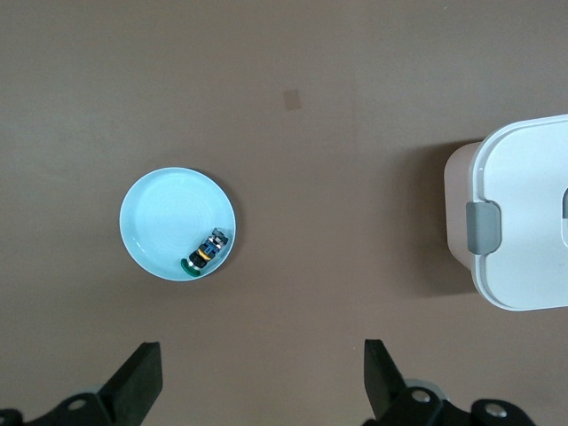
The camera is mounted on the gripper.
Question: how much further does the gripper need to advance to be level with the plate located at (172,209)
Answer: around 40.0 centimeters

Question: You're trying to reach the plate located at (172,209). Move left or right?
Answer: left

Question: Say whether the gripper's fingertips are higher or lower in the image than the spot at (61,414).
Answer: higher

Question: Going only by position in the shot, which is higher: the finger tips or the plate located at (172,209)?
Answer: the plate located at (172,209)

